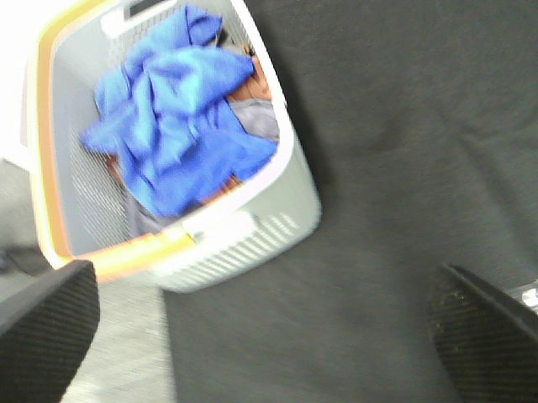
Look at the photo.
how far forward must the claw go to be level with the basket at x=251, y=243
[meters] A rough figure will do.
0.29 meters
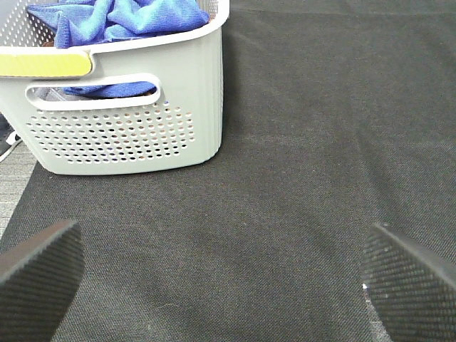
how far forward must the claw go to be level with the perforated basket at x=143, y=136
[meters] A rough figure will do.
0.27 meters
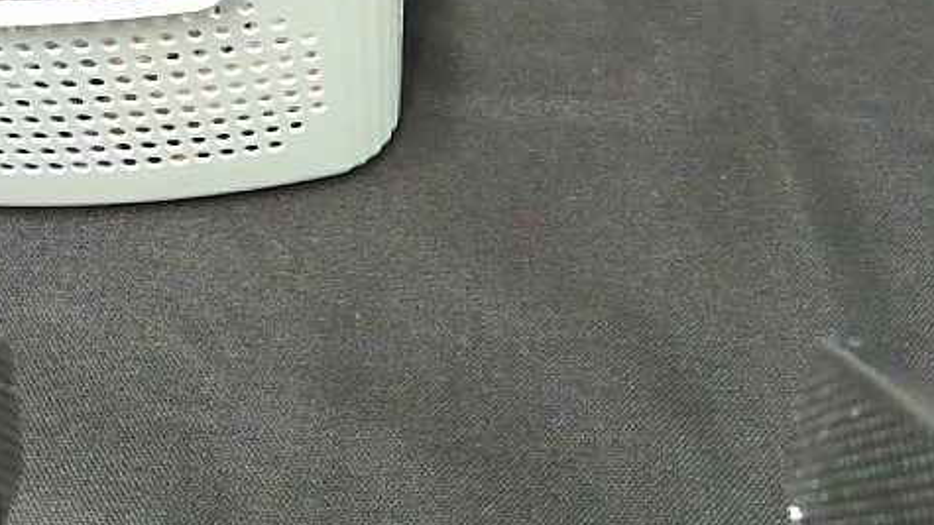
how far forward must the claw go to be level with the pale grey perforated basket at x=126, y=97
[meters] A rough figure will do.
0.27 meters
